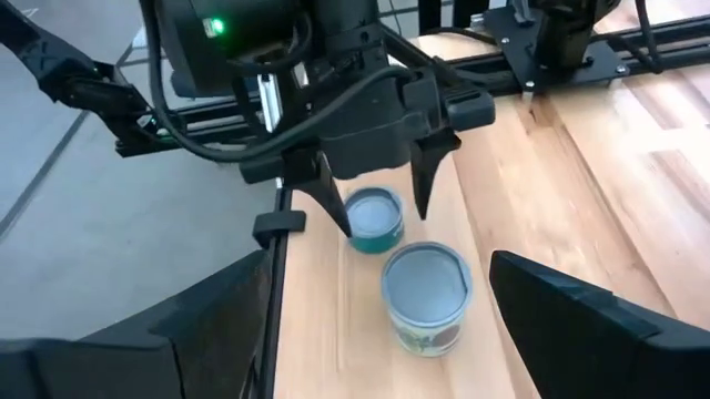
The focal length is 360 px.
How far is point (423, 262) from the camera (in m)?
0.272
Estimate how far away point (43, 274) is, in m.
1.537
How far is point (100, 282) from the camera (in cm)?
145.5
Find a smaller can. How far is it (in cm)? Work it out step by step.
Position in the image: (374, 217)
Edges: (370, 187), (379, 253)
Span in the image = √((379 - 370)² + (253 - 187)²) = 67 px
Actual span ≈ 6.9 cm
Depth = focal length × actual span / span in the image = 360 × 6.9 / 67 = 37.1 cm
